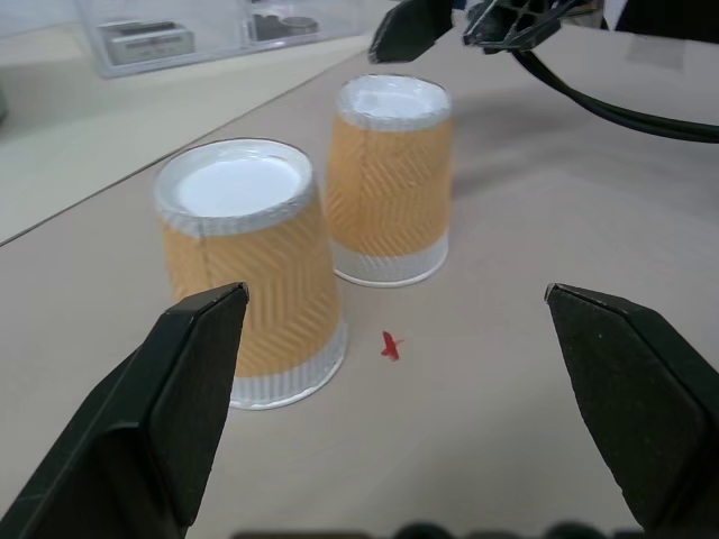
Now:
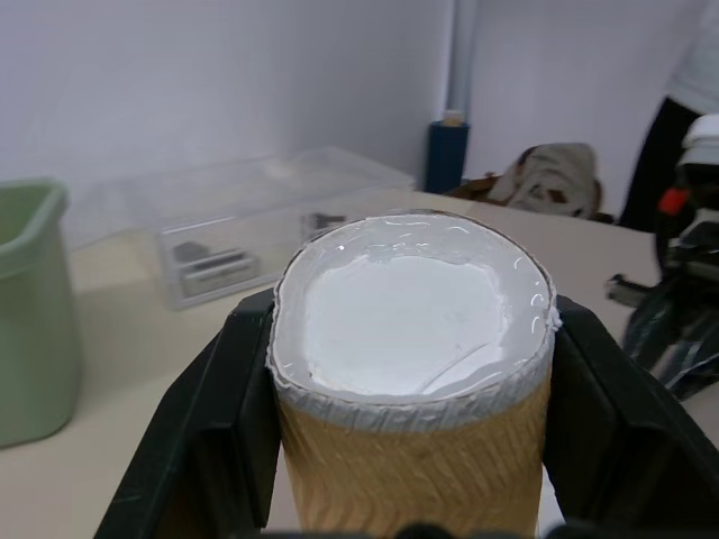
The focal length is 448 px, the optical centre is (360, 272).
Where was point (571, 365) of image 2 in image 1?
on the gripper
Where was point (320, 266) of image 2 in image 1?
moved
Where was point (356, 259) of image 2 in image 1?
moved
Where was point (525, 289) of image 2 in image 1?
moved
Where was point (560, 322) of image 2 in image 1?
on the gripper
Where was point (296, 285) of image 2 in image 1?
moved
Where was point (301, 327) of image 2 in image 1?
moved
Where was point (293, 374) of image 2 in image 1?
moved
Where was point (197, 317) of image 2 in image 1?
[123, 82]
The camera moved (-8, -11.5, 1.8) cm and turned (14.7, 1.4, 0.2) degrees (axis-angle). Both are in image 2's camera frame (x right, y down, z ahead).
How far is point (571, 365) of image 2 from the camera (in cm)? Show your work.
Same point in image 1: it moves with the camera, so can't triangulate
Depth ≈ 6.8 cm
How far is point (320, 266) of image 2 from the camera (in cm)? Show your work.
Same point in image 1: it moved, so can't triangulate
Depth ≈ 8.3 cm
